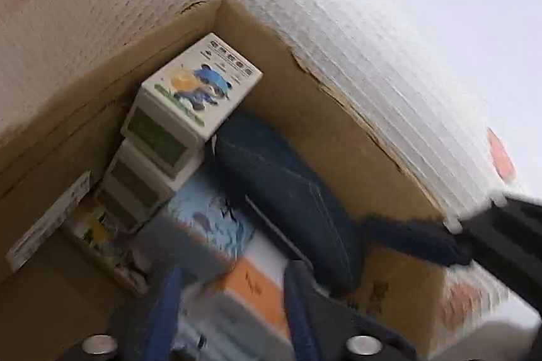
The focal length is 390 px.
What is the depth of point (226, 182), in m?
0.245
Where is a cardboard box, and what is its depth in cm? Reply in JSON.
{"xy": [187, 99], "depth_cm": 20.2}
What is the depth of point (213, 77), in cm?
22.0
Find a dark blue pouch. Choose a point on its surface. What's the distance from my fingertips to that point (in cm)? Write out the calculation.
Where the fingertips would meet: pixel (239, 273), depth ≈ 13.1 cm
Dark blue pouch: pixel (261, 172), depth ≈ 24.1 cm
Forward = object depth - fingertip depth = 24.1 - 13.1 = 11.0 cm
Right of the fingertips ≈ 1.3 cm
Down from the fingertips ≈ -3.5 cm
Total distance = sqrt(forward^2 + right^2 + down^2) = sqrt(11.0^2 + 1.3^2 + (-3.5)^2) = 11.6 cm
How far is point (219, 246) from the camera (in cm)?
23.4
